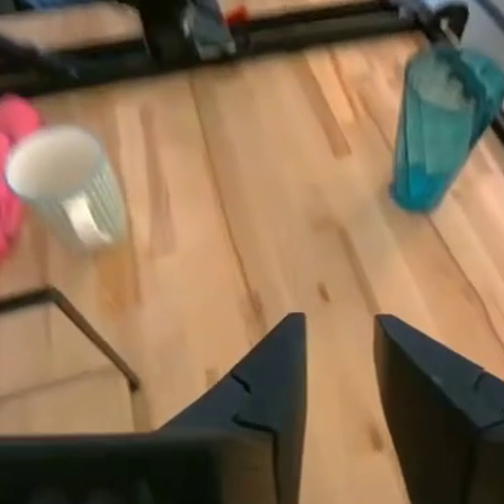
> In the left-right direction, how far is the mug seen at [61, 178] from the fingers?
Left by 23.7 centimetres
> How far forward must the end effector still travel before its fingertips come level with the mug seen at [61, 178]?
32.3 centimetres
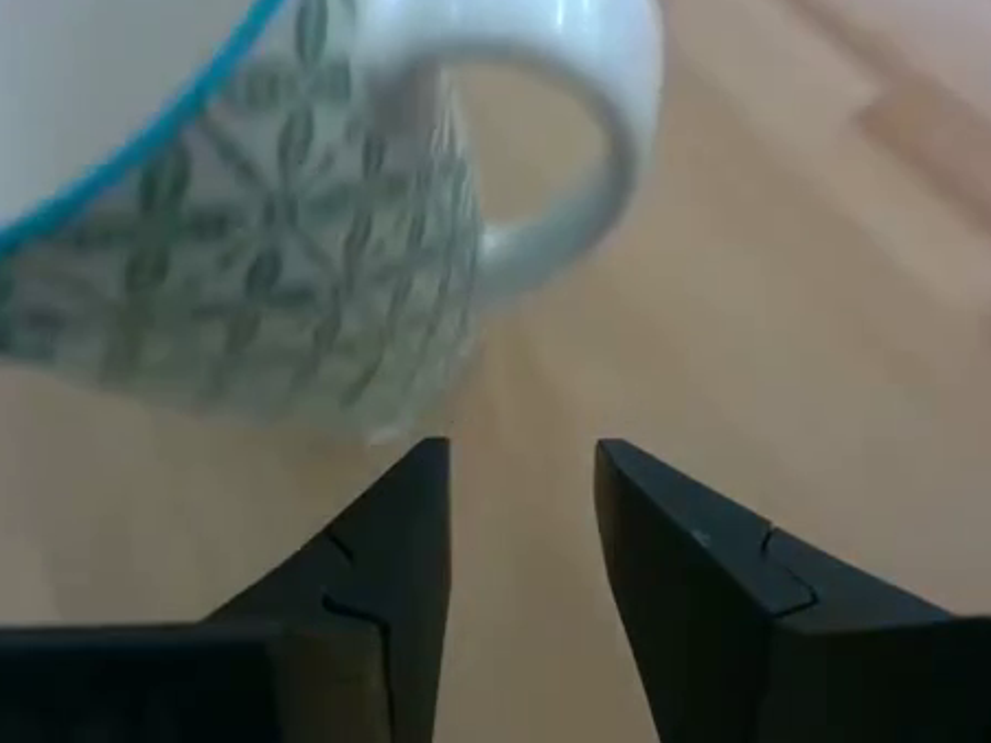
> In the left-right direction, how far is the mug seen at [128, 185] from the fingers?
Left by 4.2 centimetres
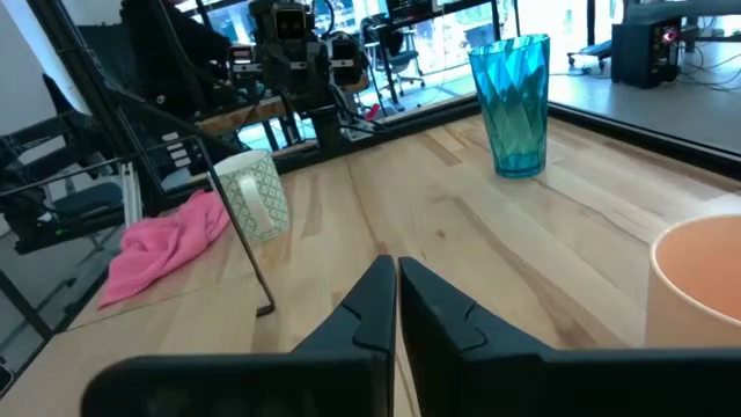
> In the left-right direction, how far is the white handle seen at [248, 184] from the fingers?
Left by 15.4 centimetres
